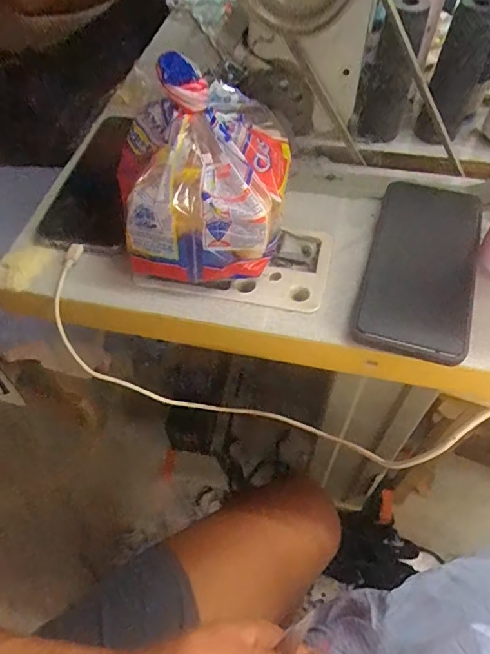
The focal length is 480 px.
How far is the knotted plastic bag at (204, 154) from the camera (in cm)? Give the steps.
Endpoints: (175, 50), (175, 282)
True span ~ 16.7 cm
Apparent span = 282 - 50 = 232 px
Depth = focal length * true span / apparent span = 480 * 16.7 / 232 = 34.6 cm
